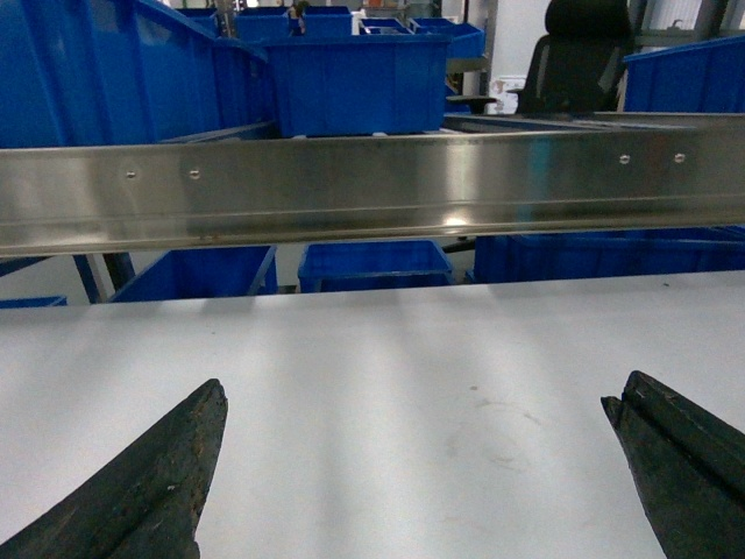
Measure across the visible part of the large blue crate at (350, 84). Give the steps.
Physical span ≈ 30.6 cm
Edges: (275, 87), (442, 82)
Span in the image = √((442 - 275)² + (87 - 82)²) = 167 px
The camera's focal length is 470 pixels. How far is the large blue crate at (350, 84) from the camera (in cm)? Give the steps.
Depth = focal length · physical span / span in the image = 470 · 30.6 / 167 = 86.1 cm
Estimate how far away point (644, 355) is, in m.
0.44
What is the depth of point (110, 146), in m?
0.41
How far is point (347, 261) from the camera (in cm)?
145.6
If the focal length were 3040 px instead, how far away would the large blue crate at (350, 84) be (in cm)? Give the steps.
Depth = focal length · physical span / span in the image = 3040 · 30.6 / 167 = 557.0 cm
